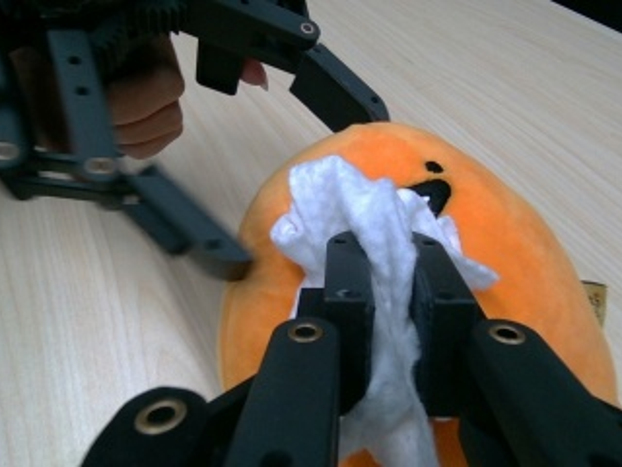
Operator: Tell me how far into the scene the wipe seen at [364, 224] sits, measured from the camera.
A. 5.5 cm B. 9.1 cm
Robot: B
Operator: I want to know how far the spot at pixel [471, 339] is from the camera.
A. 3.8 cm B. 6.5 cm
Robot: B
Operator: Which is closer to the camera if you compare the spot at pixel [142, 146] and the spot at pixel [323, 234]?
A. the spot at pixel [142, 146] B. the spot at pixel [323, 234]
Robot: B
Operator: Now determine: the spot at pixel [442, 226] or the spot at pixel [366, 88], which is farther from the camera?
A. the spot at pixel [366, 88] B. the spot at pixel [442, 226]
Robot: A
